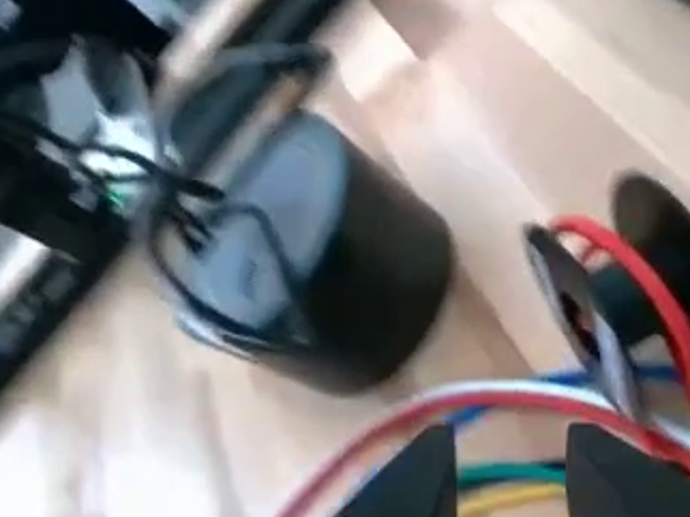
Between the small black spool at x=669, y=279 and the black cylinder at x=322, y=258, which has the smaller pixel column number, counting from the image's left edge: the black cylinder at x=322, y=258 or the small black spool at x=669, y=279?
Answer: The black cylinder.
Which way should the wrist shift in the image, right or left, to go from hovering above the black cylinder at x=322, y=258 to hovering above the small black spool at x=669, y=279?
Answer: Right.
